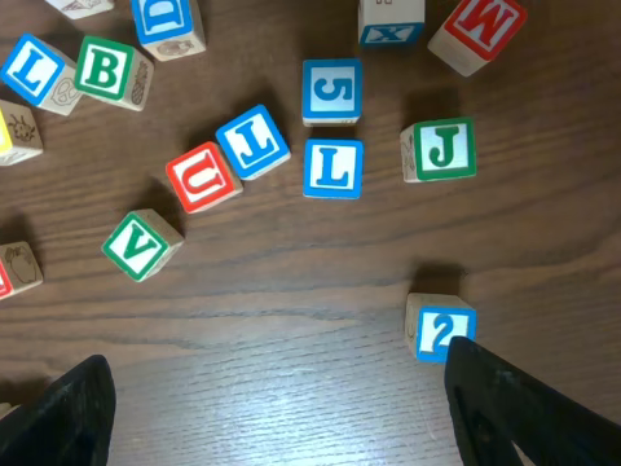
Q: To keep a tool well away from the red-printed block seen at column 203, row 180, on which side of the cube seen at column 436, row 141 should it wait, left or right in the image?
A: right
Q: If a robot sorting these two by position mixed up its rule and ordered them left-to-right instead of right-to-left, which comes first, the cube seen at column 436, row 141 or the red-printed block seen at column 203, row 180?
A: the red-printed block
